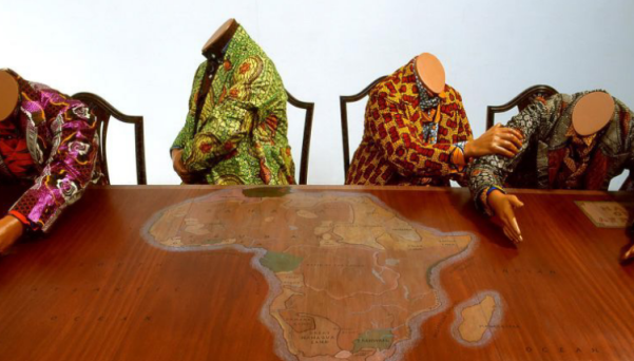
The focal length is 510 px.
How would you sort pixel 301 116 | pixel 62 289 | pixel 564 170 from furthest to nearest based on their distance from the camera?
1. pixel 301 116
2. pixel 564 170
3. pixel 62 289

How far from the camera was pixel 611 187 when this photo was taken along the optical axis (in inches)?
80.6

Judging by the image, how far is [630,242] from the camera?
138 cm

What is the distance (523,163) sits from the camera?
178 centimetres

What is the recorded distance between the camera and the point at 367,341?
3.49ft

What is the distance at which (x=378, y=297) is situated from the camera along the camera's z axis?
1199 mm

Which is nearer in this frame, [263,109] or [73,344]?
[73,344]

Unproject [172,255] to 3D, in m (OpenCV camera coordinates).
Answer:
(-0.39, 0.20, 1.36)

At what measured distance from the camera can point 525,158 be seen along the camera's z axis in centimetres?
177

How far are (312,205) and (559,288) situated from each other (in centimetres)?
73

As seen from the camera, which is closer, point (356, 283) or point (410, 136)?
point (356, 283)

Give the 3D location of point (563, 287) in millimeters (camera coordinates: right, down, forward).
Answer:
(595, 258, 1233)

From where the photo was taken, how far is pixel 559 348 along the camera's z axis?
1.05 meters

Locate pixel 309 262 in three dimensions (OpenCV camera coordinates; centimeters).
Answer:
(-2, 21, 132)

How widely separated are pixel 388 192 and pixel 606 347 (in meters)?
0.80

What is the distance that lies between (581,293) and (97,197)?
56.6 inches

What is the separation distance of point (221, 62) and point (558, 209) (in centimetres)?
132

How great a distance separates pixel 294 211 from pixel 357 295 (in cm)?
44

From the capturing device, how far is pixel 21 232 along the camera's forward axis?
1379 mm

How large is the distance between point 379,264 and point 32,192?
978 mm

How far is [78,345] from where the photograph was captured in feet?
3.46

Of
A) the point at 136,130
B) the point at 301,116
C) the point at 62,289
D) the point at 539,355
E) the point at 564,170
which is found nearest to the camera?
the point at 539,355

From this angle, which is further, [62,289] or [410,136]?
[410,136]
